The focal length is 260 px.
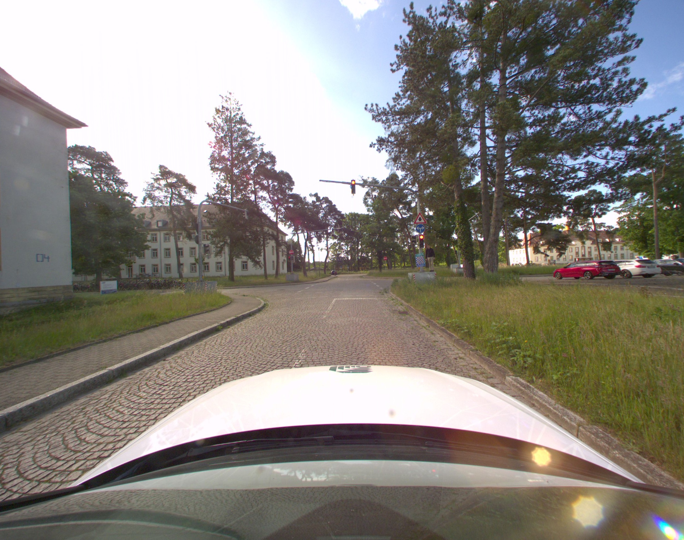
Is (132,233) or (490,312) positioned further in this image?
(132,233)

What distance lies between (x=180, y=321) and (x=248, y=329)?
2.60m

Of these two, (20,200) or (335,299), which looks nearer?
(335,299)

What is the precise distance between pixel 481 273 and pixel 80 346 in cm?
1502

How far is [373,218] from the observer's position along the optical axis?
48.2 metres

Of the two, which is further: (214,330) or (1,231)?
(1,231)

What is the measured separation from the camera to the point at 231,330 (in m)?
7.28

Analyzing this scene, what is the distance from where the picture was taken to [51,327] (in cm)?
636

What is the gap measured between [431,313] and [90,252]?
33.7 meters

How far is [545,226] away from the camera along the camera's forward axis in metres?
36.5

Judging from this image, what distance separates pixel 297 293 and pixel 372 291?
5174 millimetres

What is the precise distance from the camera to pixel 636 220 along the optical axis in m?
78.8

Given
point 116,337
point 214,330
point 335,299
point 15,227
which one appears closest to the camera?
point 116,337

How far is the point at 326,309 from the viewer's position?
9514mm

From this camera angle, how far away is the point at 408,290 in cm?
1257

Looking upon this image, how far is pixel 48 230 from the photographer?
52.4ft

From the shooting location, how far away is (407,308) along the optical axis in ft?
32.6

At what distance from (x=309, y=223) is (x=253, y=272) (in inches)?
990

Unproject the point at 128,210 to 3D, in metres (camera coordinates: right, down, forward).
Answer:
(-25.04, -6.63, 29.42)

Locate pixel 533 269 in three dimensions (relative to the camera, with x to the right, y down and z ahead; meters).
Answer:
(23.07, 0.16, 31.70)

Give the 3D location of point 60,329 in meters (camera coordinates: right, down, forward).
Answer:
(-6.84, 1.45, 6.11)

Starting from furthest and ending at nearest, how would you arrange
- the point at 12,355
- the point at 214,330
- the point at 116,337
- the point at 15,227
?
the point at 15,227, the point at 214,330, the point at 116,337, the point at 12,355

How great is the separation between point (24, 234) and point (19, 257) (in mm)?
1340
